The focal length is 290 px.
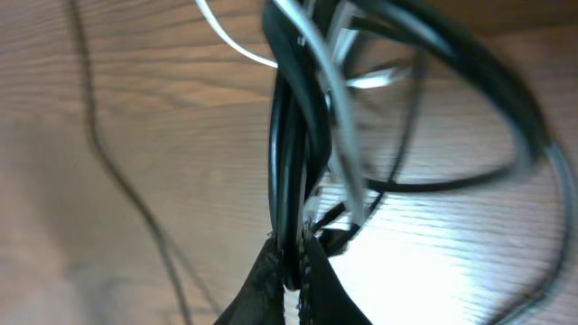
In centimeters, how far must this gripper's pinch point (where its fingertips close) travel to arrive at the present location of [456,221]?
11.2

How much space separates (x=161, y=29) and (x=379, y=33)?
0.560ft

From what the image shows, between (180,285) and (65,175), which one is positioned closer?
(180,285)

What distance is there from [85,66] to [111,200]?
0.140 m

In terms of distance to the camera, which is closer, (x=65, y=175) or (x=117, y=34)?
(x=117, y=34)

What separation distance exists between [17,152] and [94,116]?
20.7 centimetres

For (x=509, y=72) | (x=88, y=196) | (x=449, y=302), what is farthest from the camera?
(x=88, y=196)

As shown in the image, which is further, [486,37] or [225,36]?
[225,36]

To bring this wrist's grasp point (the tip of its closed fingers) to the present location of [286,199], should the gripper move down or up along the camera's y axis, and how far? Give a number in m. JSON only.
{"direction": "up", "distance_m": 0.023}

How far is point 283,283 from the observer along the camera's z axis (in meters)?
0.072

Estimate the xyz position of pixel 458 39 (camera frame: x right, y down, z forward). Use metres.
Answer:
(0.083, -0.059, 0.140)

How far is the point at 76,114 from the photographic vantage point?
314 mm

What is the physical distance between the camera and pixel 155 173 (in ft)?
0.884

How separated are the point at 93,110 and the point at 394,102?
11.45 inches

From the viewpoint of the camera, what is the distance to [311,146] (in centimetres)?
9.0

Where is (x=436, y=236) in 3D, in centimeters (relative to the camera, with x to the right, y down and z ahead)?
(8.5, 4.3, 16.4)

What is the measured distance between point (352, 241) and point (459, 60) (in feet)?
0.390

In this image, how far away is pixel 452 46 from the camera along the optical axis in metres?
0.141

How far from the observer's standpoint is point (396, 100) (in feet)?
0.524

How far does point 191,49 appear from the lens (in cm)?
22.1

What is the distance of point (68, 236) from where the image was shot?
0.383 m

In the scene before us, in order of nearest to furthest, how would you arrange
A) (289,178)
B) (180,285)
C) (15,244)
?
(289,178)
(180,285)
(15,244)

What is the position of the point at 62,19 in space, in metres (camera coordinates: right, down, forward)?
(-0.224, -0.142, 0.291)

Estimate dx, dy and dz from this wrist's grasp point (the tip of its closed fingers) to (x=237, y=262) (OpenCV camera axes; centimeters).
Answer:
(-4.0, 4.9, 14.8)

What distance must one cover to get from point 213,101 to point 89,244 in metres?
0.276

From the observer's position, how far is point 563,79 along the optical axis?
0.414 feet

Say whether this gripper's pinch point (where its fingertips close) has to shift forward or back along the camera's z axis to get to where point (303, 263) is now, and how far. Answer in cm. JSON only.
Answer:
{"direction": "back", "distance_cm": 1.7}
